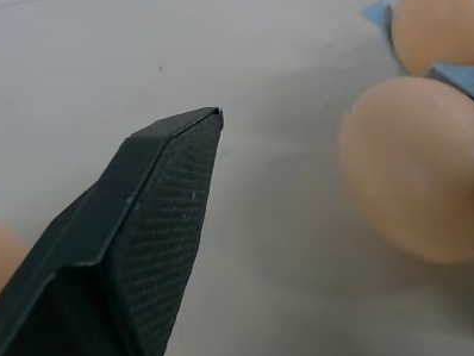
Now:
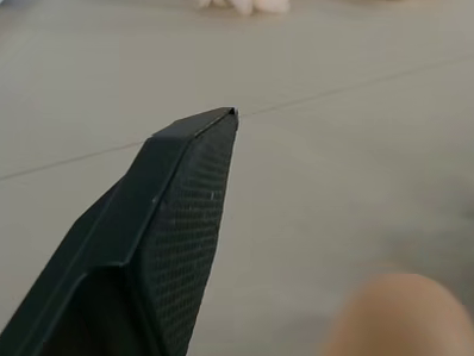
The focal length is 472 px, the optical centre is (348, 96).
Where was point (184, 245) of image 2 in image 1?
on the gripper
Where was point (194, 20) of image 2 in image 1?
out of view
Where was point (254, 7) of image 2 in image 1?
out of view
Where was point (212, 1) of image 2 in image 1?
out of view
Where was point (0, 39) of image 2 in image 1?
out of view
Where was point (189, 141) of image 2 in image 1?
on the gripper
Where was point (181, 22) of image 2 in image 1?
out of view
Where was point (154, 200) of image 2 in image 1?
on the gripper
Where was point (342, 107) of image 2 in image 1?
out of view
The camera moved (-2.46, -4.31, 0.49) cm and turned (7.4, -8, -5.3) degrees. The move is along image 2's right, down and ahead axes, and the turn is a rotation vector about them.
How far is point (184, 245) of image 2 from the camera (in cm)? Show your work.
Same point in image 1: it moves with the camera, so can't triangulate
Depth ~ 7.0 cm
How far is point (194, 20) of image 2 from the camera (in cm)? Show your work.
Same point in image 1: out of view, so can't triangulate
Depth ~ 33.7 cm
